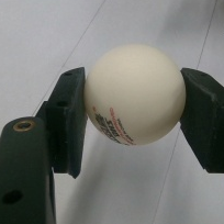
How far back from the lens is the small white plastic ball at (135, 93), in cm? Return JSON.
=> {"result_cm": 7.2}
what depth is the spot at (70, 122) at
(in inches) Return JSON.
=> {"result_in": 3.0}
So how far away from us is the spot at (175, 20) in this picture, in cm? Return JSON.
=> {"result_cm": 20.8}
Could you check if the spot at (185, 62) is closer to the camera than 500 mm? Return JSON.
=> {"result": true}
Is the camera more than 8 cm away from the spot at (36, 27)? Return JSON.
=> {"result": true}
